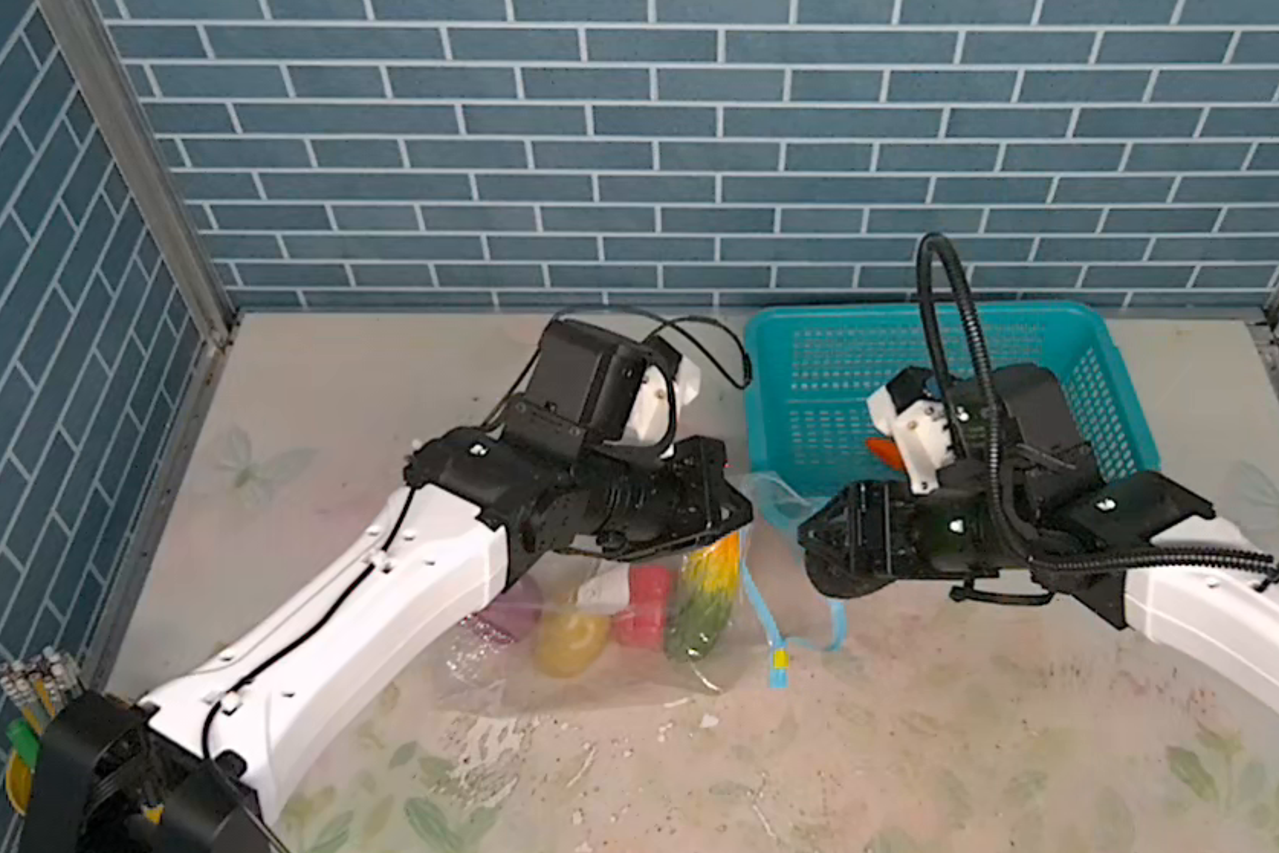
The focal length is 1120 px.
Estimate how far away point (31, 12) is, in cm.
94.8
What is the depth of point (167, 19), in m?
0.995
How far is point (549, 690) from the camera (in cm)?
94.4
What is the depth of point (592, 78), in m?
1.045
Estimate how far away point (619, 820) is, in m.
0.881
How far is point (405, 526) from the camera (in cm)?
55.7
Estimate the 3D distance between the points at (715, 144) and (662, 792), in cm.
59.9
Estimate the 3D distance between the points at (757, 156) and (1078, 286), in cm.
40.8
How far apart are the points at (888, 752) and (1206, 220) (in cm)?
66.3
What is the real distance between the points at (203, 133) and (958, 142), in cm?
73.2
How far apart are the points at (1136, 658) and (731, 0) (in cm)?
67.2
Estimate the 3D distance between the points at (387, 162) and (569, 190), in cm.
18.0
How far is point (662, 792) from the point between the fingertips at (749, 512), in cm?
25.2
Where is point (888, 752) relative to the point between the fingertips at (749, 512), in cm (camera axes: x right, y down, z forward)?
11.8, 20.6, 10.8
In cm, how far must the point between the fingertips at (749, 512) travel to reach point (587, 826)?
28.6
